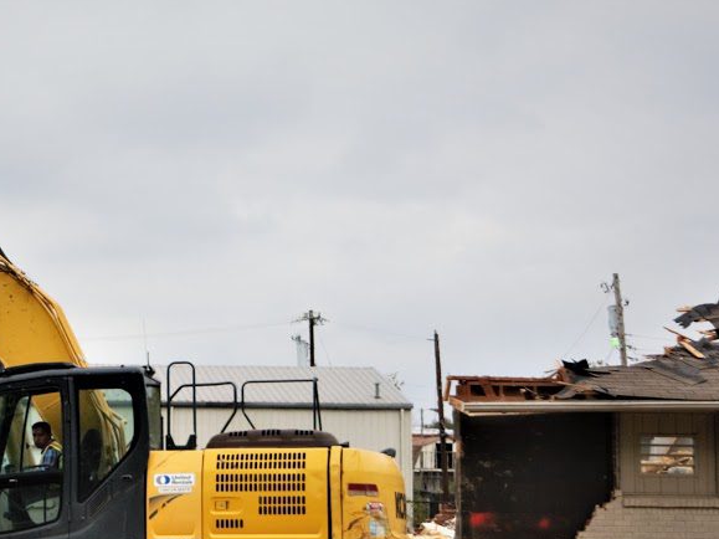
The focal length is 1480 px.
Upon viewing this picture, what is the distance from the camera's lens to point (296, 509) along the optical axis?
43.4ft

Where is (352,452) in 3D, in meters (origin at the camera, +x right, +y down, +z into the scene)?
(-0.07, 1.72, 13.89)

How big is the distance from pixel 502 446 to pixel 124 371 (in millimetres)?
5972

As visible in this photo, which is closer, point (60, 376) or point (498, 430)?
point (60, 376)

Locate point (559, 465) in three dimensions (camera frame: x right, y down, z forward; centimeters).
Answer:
(231, 229, 1748)

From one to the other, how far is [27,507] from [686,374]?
8232mm

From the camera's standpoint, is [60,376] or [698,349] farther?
[698,349]

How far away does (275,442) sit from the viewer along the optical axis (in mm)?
13578

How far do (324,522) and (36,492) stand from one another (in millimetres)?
2637

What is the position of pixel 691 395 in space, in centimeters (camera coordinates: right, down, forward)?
(375, 145, 1729)

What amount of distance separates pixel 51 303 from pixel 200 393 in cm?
3399

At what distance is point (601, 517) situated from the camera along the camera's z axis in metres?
17.4

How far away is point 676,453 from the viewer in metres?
17.6

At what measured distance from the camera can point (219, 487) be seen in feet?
43.1

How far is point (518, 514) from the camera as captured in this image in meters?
17.4

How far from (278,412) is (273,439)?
34237 millimetres

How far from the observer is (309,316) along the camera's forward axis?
69.6 meters

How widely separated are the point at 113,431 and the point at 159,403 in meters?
0.53

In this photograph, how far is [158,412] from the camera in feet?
44.0

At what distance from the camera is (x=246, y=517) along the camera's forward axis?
1317 centimetres
